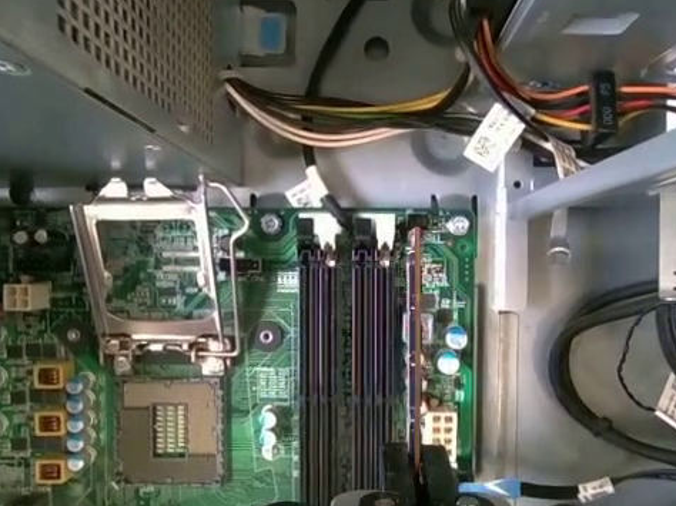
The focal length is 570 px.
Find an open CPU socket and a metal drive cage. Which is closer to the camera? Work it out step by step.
Open CPU socket: at (170, 429), depth ≈ 21.7 cm
Metal drive cage: at (632, 168), depth ≈ 11.4 cm
Compare the depths: 11.4 < 21.7
Answer: metal drive cage
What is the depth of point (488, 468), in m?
0.232
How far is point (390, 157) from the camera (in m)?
0.225
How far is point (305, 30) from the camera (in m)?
0.223
